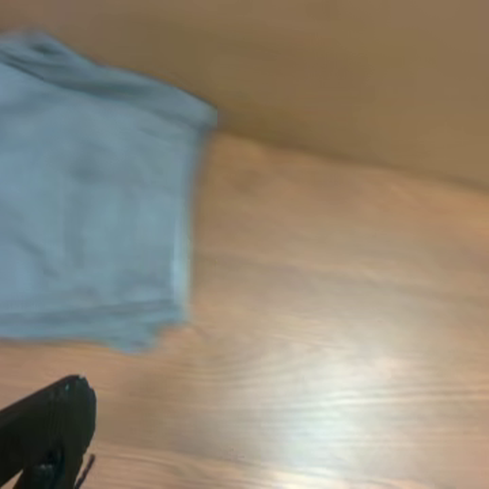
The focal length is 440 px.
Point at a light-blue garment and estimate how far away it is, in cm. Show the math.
Position in the image: (57, 140)
Opposite edges: (29, 339), (74, 53)
Size in the image = √((74 - 29)² + (339 - 53)²) = 290 px
Physical size ≈ 29.3 cm
Depth = focal length × physical size / size in the image = 440 × 29.3 / 290 = 44.5 cm
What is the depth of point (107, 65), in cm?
47.7
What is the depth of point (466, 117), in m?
0.48
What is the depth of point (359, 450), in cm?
44.8
